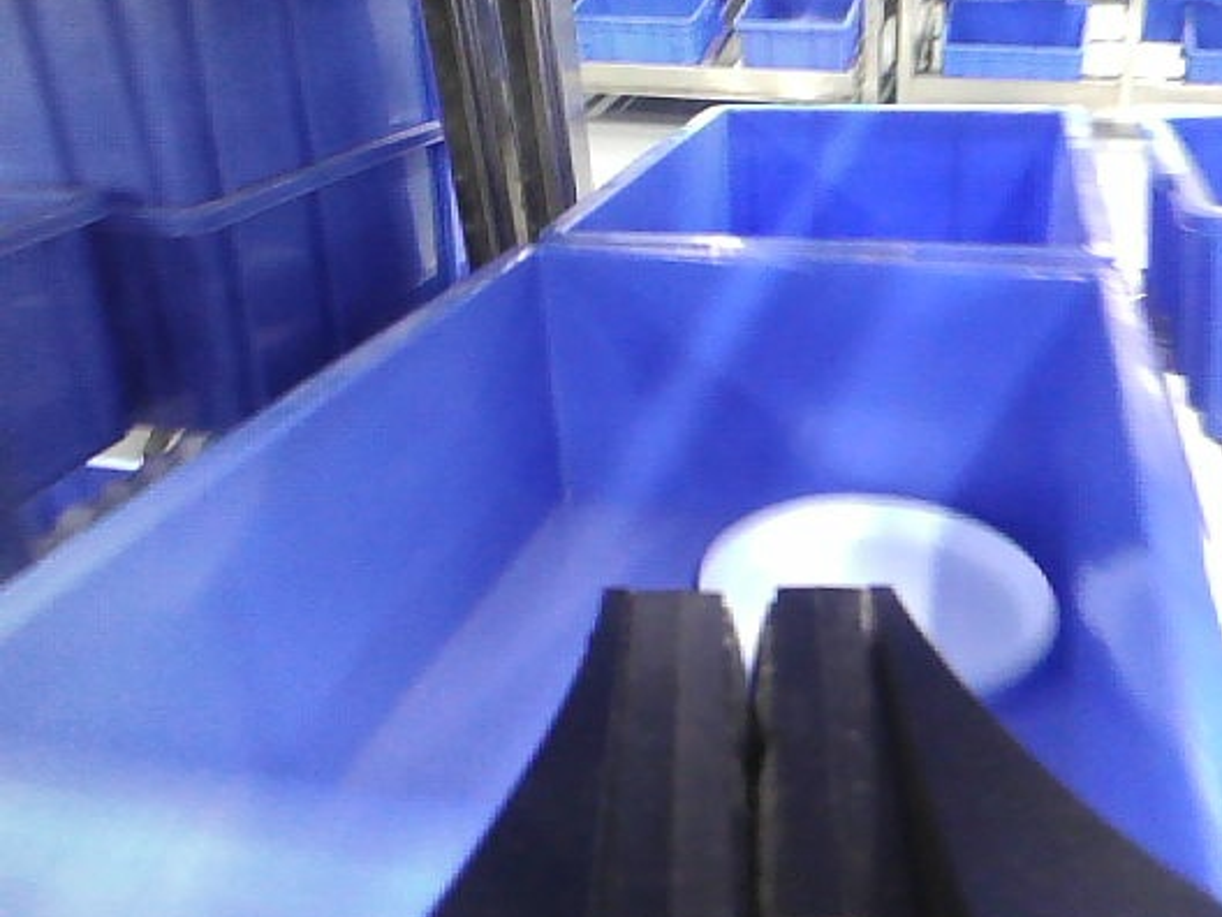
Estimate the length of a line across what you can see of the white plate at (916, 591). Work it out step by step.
Actual size ≈ 18.6 cm
Opposite edges: (703, 564), (1056, 610)
Size in pixels = √((1056 − 703)² + (610 − 564)²) = 356 px
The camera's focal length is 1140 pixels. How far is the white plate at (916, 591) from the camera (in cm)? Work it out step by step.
Distance = focal length × actual size / size in pixels = 1140 × 18.6 / 356 = 59.6 cm
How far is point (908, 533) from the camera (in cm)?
63.3
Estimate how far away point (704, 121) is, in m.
1.04
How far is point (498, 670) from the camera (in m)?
0.56
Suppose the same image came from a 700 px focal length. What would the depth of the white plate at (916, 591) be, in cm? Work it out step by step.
Distance = focal length × actual size / size in pixels = 700 × 18.6 / 356 = 36.6 cm
